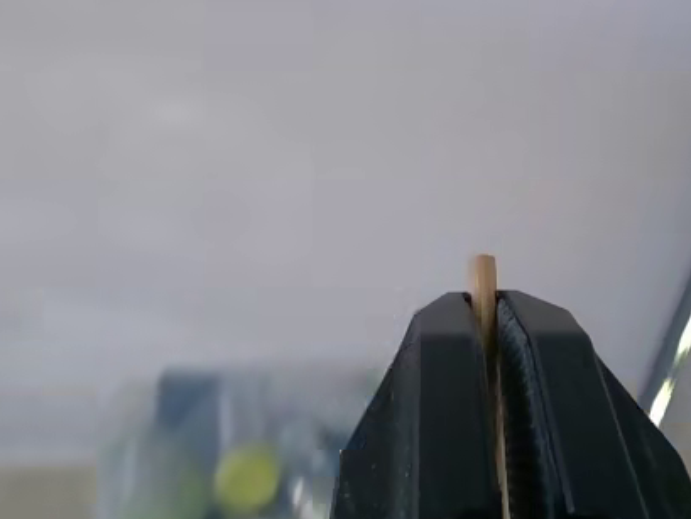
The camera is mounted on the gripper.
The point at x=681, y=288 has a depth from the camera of 36.0 inches.
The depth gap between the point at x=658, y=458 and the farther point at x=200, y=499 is 12.8 inches.
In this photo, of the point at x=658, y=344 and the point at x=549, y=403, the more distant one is the point at x=658, y=344.
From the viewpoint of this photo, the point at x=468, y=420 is 2.5 inches away.
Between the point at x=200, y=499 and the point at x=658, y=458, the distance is 14.3 inches.
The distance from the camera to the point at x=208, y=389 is 18.1 inches.
